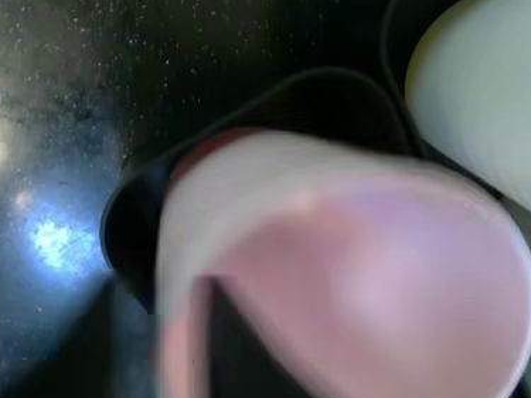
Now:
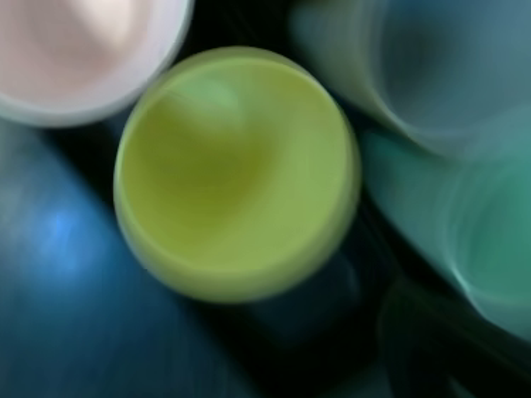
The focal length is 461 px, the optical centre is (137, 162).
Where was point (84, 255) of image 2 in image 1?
out of view
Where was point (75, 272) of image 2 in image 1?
out of view
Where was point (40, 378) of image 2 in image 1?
out of view
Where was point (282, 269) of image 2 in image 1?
out of view
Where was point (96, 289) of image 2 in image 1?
out of view
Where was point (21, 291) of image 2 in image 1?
out of view
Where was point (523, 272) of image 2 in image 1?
out of view
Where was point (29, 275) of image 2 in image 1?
out of view
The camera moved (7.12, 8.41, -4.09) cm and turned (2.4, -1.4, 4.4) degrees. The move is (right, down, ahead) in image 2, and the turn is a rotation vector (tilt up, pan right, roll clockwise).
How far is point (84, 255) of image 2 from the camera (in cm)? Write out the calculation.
In image 1: out of view, so can't triangulate
Depth by eye ≈ 23.7 cm
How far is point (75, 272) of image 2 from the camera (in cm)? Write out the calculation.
In image 1: out of view, so can't triangulate
Depth by eye ≈ 23.9 cm
